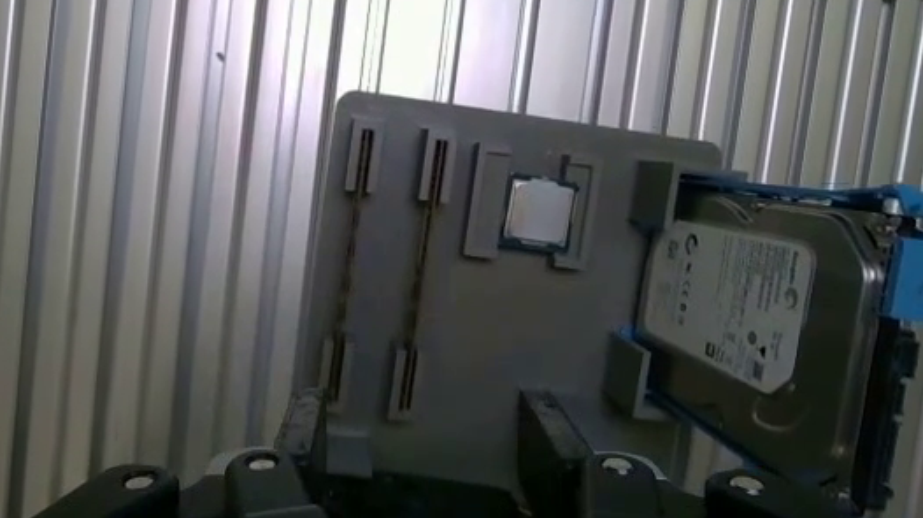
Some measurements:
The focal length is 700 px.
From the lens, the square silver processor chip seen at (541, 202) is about 348 millimetres away.
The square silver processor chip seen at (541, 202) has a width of 33 millimetres.
